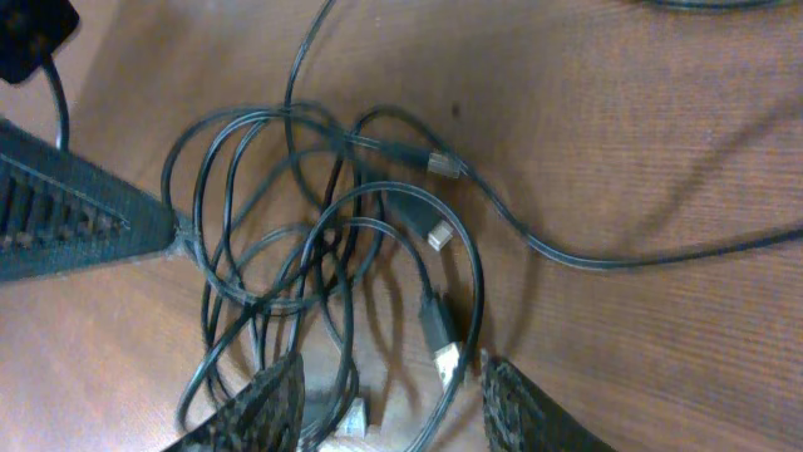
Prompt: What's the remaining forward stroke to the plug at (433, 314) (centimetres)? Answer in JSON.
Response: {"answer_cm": 4.8}

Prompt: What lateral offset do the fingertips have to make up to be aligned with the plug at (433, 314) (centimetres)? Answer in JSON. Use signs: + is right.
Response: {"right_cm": 1.3}

